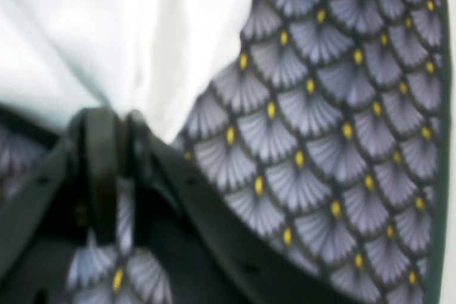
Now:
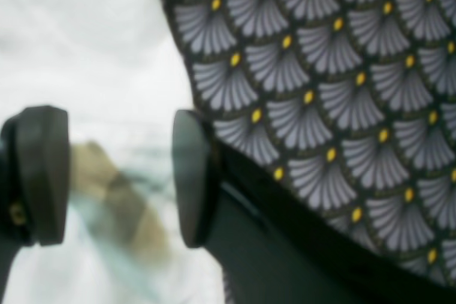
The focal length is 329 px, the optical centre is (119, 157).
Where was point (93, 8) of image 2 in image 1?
out of view
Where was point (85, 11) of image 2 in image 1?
out of view
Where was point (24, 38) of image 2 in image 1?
out of view
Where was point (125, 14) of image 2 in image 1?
out of view
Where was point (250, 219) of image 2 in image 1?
on the gripper
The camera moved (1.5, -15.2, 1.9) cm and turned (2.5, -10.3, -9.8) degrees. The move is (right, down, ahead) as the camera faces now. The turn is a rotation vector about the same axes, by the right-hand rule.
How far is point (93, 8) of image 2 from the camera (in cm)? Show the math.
In image 1: out of view, so can't triangulate
Depth ≈ 15.0 cm
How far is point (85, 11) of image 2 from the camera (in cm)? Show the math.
In image 1: out of view, so can't triangulate
Depth ≈ 14.9 cm
